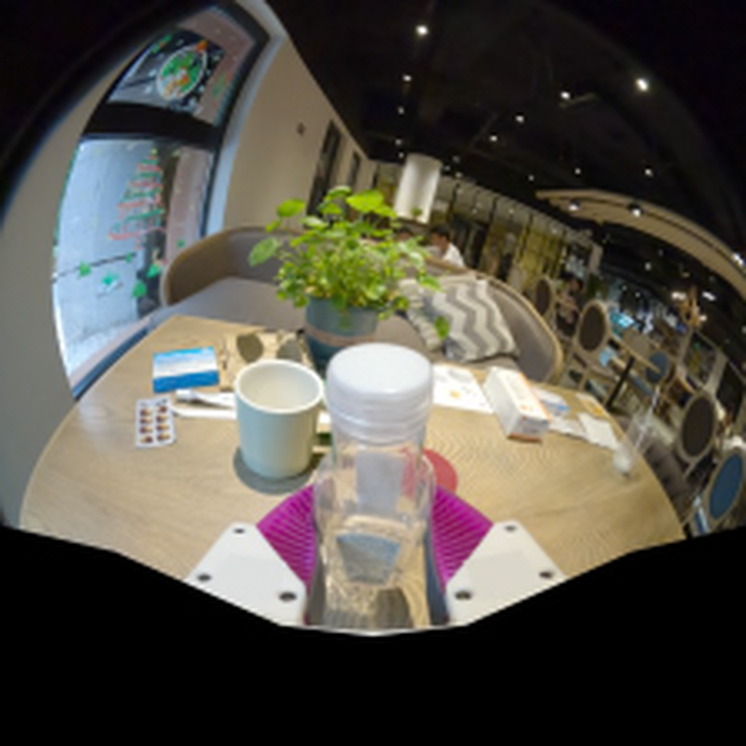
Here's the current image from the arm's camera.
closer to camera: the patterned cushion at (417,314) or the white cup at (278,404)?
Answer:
The white cup.
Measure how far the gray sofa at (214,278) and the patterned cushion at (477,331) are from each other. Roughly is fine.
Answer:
1.28 m.
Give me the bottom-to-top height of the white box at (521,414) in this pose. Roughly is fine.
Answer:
0.05 m.
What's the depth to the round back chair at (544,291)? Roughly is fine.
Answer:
2.57 m.
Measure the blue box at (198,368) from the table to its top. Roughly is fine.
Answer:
0.03 m.
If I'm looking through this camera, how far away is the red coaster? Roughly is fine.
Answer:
0.35 m.
